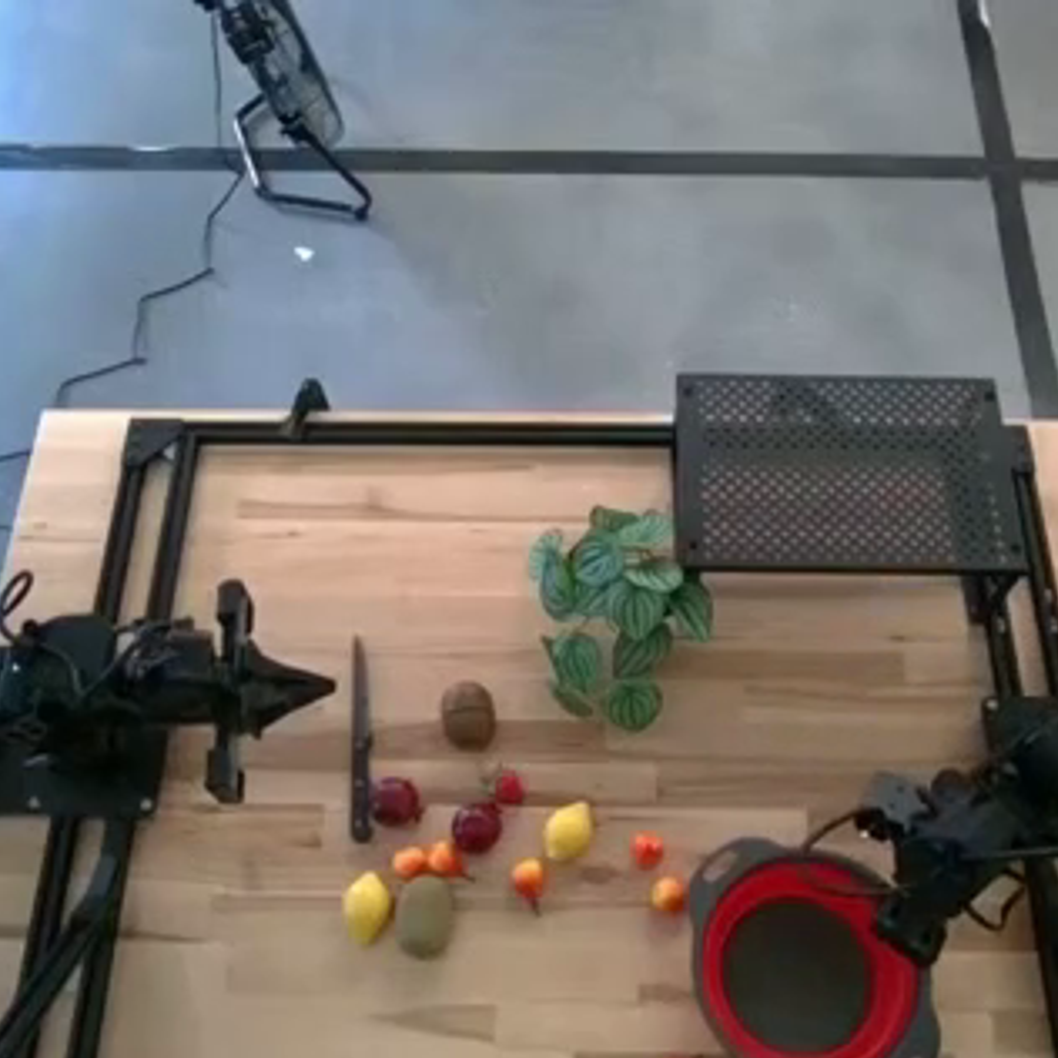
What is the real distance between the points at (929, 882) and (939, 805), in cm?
11.6
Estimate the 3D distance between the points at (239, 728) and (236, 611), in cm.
9.7
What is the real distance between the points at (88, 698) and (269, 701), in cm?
13.7
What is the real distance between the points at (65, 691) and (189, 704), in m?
0.092
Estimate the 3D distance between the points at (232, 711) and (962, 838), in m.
0.561
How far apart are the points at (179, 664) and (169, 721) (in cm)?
8.0
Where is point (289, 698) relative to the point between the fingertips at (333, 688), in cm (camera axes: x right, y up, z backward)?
-3.2, -0.7, 1.7
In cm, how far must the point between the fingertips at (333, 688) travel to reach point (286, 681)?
3.9
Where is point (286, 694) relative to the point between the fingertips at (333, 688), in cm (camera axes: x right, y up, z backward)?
-3.5, -0.4, 1.7
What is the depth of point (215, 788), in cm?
82.6
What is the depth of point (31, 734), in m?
0.858
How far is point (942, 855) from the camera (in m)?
0.739
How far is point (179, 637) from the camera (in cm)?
81.8
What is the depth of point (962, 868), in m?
0.730
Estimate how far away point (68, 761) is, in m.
0.910
